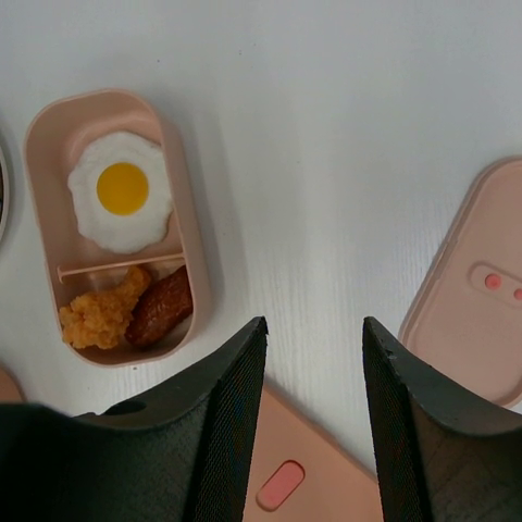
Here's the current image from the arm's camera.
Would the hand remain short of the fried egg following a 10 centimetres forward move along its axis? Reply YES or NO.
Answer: YES
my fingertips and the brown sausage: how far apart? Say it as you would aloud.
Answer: twenty centimetres
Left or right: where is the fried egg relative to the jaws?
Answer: left
